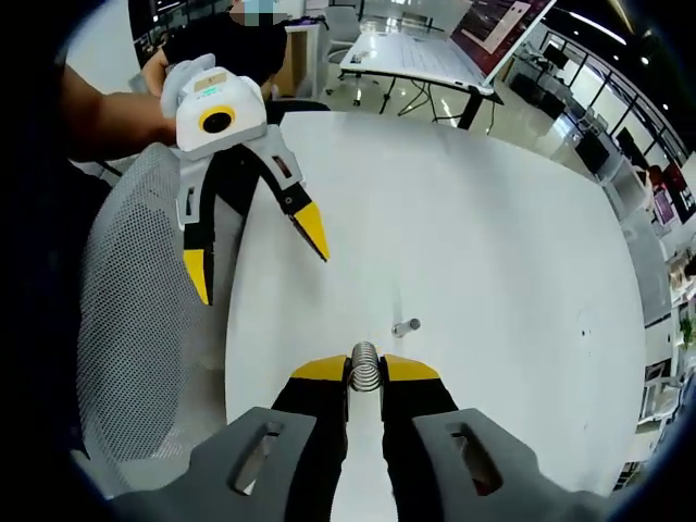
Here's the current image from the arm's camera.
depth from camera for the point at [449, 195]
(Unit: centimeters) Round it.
35 cm
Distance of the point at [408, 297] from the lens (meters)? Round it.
0.27 m
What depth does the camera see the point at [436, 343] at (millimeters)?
248 mm
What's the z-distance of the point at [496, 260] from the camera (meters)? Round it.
0.30 m
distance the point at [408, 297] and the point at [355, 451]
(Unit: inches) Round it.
8 in
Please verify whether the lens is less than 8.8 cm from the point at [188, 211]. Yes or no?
no
